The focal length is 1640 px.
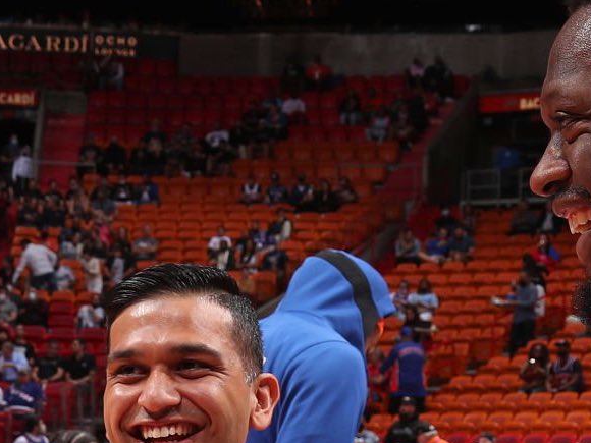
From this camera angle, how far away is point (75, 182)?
1019 inches

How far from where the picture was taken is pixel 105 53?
30.2 meters

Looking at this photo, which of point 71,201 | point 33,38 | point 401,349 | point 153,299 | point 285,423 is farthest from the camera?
point 33,38

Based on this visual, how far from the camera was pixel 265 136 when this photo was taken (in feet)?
93.2

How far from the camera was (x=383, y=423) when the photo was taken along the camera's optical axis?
18.2 meters

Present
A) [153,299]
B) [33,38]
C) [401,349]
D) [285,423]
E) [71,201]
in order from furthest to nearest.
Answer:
[33,38] → [71,201] → [401,349] → [285,423] → [153,299]

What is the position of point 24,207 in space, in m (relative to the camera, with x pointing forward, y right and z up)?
(24.60, -4.08, 0.22)

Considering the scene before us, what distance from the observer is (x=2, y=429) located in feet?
59.4

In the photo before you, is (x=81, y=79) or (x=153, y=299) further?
(x=81, y=79)

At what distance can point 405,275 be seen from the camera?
23.4 metres

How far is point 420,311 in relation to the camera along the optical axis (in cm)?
2101

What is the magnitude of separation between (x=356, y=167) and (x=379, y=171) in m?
0.42

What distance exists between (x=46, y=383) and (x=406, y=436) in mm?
6640

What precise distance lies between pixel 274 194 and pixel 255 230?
228cm

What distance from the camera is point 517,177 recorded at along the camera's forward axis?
2624 centimetres

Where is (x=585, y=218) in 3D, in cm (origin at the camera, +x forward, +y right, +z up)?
(182, 32, 0)

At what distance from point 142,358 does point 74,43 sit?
90.0 ft

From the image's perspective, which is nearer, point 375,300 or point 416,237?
point 375,300

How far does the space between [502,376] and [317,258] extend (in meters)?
15.4

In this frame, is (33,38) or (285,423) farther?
(33,38)

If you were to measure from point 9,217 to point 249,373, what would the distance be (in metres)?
22.6

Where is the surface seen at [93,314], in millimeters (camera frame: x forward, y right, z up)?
(21212, -2631, -1206)

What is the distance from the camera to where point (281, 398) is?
4080 millimetres
